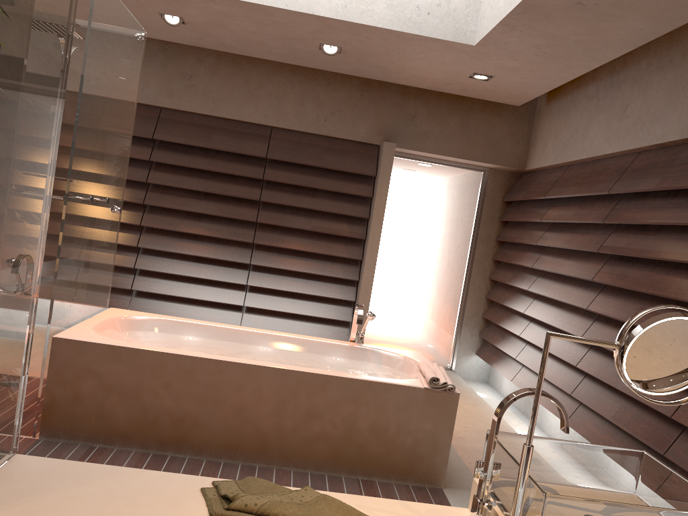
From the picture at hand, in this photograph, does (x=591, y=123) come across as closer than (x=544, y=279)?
Yes

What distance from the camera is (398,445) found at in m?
3.00

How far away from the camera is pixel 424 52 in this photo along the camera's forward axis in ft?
13.5

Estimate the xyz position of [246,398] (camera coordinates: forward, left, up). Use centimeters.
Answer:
(292, 48, -69)

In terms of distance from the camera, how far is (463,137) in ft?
17.8

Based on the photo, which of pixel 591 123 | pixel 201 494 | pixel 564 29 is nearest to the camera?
pixel 201 494

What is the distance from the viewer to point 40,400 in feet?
9.33

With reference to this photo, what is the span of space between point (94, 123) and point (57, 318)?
98 cm

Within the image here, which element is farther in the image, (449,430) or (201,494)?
(449,430)

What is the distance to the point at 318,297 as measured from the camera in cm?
542

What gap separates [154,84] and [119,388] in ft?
10.5

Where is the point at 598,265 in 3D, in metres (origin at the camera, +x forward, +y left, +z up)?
(3.87, -1.66, -0.05)

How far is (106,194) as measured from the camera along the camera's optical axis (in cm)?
333

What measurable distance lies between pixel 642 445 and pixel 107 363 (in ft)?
9.16

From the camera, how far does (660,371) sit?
43.5 inches

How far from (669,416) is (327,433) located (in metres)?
1.66

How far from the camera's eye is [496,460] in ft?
4.47

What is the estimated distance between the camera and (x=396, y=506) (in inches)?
55.4

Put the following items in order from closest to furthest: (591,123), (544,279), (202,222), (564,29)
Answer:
(564,29)
(591,123)
(544,279)
(202,222)

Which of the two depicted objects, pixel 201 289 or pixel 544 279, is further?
pixel 201 289

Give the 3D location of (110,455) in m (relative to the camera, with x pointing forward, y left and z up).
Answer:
(2.80, 1.10, -0.93)

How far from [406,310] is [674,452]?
3.12 meters

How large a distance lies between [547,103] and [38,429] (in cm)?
455
